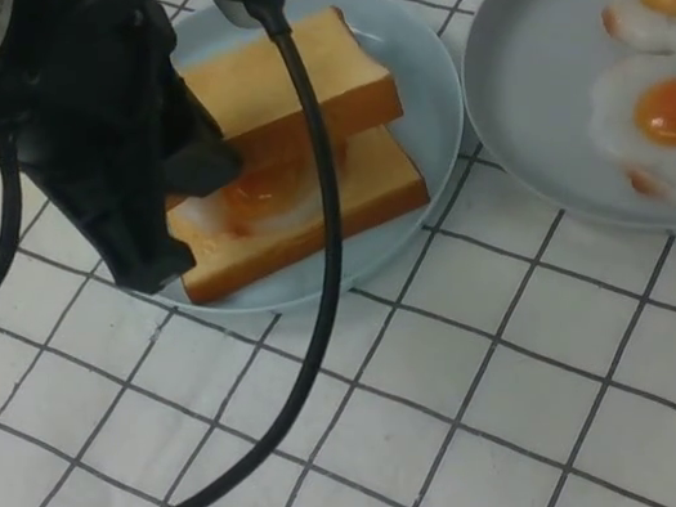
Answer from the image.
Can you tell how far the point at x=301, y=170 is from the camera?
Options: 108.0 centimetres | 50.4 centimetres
50.4 centimetres
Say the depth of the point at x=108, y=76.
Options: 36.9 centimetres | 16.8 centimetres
36.9 centimetres
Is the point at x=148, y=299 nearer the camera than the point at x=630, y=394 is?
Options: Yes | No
No
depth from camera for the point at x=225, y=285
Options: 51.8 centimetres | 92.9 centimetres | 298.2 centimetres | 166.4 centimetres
51.8 centimetres
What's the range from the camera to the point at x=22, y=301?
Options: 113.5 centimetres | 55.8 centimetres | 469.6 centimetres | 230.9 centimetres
55.8 centimetres
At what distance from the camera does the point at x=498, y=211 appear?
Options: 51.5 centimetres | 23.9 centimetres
51.5 centimetres
